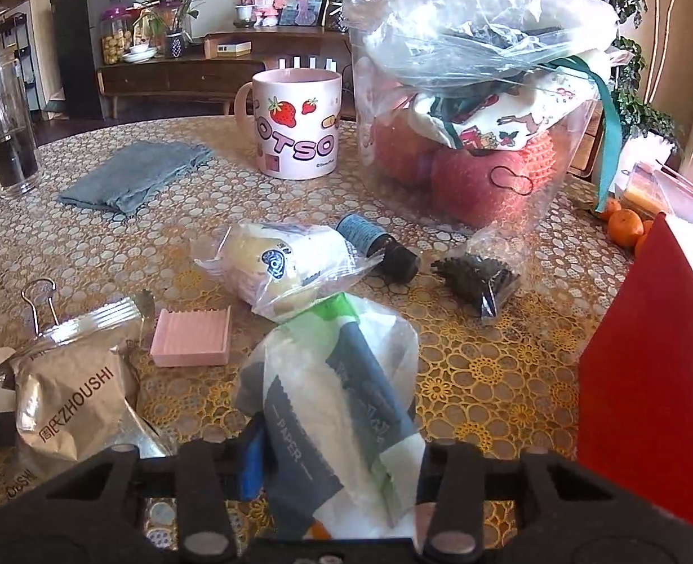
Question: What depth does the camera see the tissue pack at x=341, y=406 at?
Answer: 10.9 cm.

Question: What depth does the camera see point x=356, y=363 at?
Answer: 11.6 cm.

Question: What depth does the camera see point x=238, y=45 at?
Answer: 165.5 cm.

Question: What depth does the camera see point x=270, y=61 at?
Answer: 164.8 cm.

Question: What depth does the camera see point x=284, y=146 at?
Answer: 36.0 cm.

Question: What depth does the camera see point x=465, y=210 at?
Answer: 31.8 cm.

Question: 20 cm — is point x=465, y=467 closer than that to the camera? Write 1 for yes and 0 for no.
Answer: 1

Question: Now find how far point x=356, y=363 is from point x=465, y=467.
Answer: 4.6 cm.

